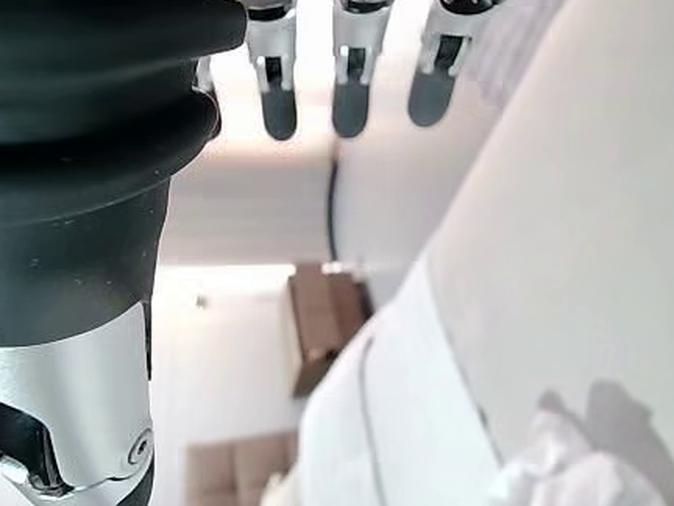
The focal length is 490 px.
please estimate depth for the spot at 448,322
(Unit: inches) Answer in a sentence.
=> From the viewpoint of this photo, the spot at 448,322 is 25.8 in away.
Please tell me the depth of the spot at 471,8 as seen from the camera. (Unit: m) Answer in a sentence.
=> Relative to the camera, the spot at 471,8 sits at a depth of 0.144 m.
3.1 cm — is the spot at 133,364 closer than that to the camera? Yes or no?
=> No
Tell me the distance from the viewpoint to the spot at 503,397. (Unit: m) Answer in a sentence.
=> The spot at 503,397 is at a depth of 0.542 m.
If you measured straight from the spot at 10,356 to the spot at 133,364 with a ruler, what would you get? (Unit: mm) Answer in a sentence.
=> Measured in 3D, the distance from the spot at 10,356 to the spot at 133,364 is 17 mm.
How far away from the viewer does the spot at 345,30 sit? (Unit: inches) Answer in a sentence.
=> Measured from the camera, the spot at 345,30 is 6.5 in away.
